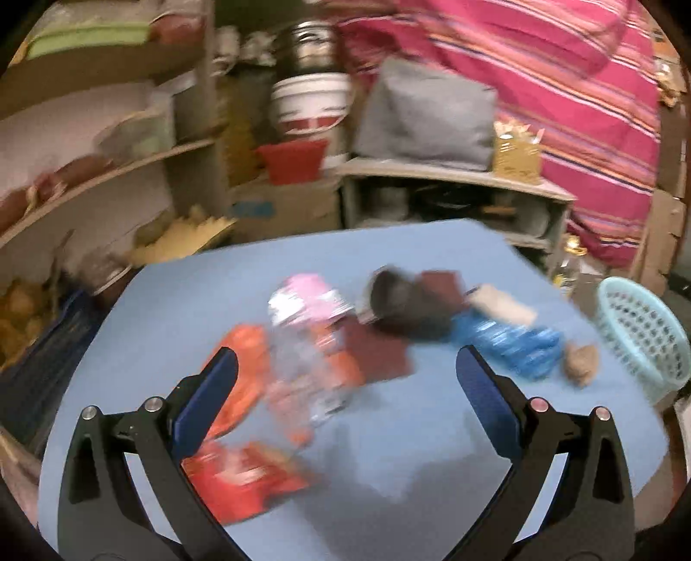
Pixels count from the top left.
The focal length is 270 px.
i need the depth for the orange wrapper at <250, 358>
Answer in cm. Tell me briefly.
The depth of the orange wrapper at <250, 358> is 25.1 centimeters.
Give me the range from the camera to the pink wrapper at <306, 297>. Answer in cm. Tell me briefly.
The pink wrapper at <306, 297> sits 28.8 centimeters from the camera.
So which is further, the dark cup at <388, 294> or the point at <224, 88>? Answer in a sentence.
Between the dark cup at <388, 294> and the point at <224, 88>, the one lying at greater depth is the point at <224, 88>.
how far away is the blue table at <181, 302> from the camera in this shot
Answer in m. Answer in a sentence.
Measured from the camera, the blue table at <181, 302> is 0.341 meters away.
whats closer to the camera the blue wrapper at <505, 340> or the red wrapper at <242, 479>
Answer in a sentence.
Measured from the camera, the closer of the blue wrapper at <505, 340> and the red wrapper at <242, 479> is the red wrapper.
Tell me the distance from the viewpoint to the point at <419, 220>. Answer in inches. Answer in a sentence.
In camera coordinates, the point at <419, 220> has a depth of 34.7 inches.
